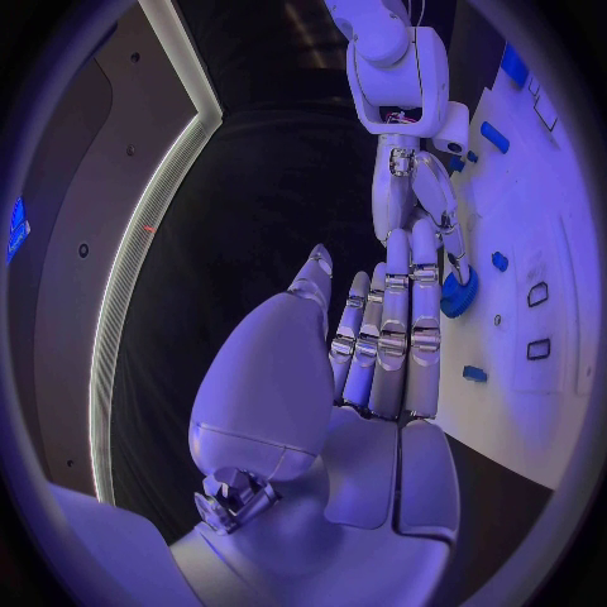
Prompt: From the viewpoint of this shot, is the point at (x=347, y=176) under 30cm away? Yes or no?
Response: no

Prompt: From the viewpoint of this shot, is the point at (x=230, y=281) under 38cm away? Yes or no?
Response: no

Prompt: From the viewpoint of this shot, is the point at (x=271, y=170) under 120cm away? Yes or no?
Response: yes

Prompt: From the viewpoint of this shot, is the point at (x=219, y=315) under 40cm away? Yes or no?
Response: no

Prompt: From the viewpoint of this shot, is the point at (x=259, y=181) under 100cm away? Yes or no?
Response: yes

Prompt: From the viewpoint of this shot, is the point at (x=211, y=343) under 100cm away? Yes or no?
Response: yes

